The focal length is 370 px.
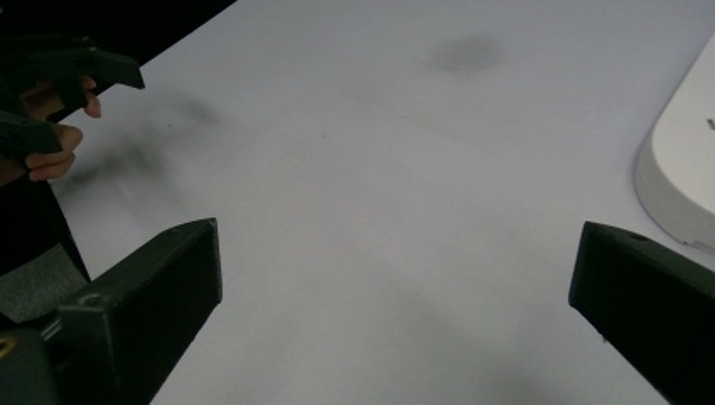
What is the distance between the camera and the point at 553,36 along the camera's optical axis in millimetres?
295

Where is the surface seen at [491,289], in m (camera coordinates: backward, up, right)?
(-0.194, -0.046, 0.072)

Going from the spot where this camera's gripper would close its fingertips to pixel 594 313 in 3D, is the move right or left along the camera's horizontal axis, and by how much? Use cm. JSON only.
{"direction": "right", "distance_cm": 4.6}

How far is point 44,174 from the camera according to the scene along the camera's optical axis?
30.4 cm

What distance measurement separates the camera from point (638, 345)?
73 mm

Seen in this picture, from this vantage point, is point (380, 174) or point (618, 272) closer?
point (618, 272)

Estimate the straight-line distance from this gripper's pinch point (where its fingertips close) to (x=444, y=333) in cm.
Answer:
10.5

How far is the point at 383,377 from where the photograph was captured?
7.34 inches

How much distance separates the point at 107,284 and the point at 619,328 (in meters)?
0.101

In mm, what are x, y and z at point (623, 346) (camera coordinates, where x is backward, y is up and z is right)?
(-77, -31, 56)

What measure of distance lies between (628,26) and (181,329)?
35.2 centimetres

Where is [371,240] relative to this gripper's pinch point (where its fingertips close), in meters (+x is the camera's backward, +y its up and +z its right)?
(-0.124, -0.018, 0.001)

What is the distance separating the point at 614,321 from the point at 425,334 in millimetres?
123

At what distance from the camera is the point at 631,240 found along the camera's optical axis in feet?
0.255

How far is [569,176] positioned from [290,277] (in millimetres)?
183

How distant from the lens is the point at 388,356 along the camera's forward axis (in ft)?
0.628

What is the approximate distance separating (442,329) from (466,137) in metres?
0.137

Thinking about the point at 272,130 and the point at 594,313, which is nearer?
the point at 594,313

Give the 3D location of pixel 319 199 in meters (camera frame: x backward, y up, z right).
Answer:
(-0.270, 0.002, -0.027)

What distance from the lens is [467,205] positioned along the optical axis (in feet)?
0.750

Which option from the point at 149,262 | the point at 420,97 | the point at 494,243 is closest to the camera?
the point at 149,262

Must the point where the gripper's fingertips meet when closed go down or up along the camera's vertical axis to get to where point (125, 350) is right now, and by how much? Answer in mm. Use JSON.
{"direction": "down", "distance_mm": 17}

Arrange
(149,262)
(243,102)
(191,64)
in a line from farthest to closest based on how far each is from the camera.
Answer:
1. (191,64)
2. (243,102)
3. (149,262)

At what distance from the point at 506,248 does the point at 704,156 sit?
3.87 inches

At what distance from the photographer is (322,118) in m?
0.324

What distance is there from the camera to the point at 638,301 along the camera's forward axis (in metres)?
0.073
